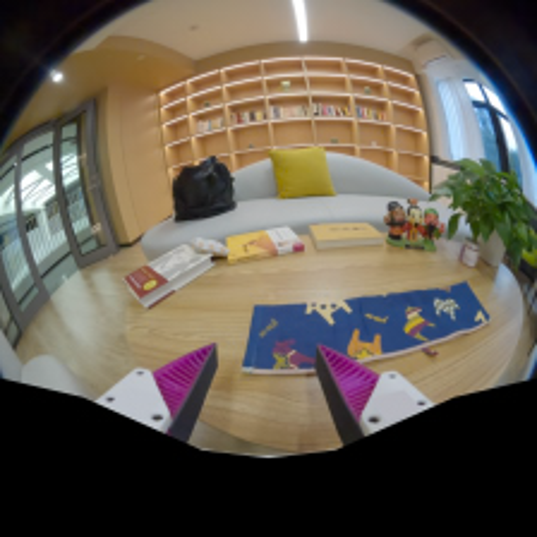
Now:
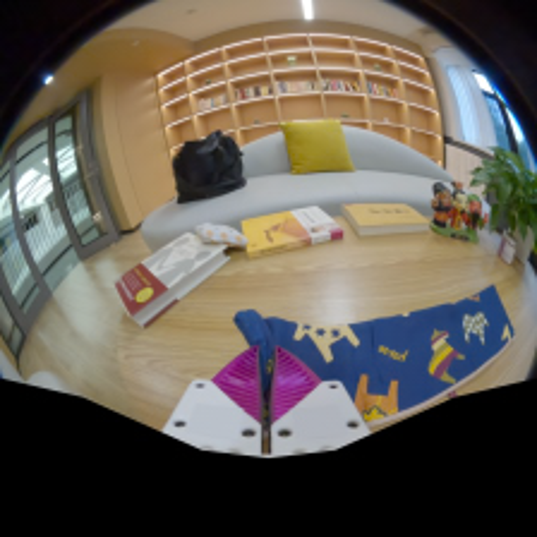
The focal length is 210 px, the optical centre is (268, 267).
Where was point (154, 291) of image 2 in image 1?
[157, 282]
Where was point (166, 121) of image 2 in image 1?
[166, 140]
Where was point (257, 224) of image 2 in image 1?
[238, 239]
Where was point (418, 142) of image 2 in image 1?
[405, 164]
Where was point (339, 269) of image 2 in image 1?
[295, 272]
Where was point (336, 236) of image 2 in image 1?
[298, 248]
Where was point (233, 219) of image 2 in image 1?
[221, 236]
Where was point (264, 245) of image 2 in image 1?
[241, 255]
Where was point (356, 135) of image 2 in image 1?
[339, 161]
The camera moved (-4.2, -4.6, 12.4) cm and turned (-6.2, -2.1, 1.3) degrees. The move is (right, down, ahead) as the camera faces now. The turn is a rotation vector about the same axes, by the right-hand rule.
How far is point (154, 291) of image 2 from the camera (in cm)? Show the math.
Same point in image 1: (157, 282)
Lens distortion: too large to triangulate
Depth by eye ≈ 30.9 cm
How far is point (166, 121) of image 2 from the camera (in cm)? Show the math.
Same point in image 1: (166, 140)
Lens distortion: too large to triangulate
Depth by eye ≈ 206.8 cm
